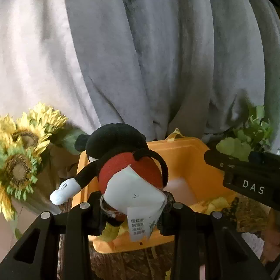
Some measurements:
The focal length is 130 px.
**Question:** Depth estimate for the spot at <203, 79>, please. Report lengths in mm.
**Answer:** 260

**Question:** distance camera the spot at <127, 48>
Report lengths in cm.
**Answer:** 22.0

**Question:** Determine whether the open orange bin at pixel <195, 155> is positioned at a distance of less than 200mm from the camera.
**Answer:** no

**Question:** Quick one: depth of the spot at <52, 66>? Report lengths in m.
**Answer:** 0.213

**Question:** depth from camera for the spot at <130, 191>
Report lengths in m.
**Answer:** 0.065

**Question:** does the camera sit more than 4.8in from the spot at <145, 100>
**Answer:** yes

